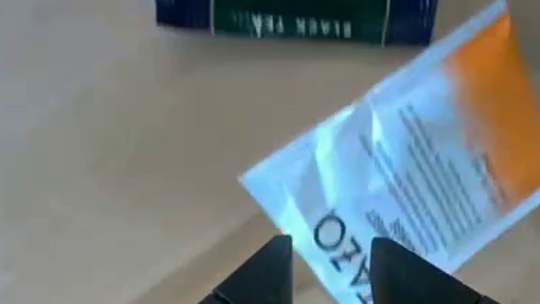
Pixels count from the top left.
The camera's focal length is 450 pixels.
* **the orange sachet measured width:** 7.8 cm
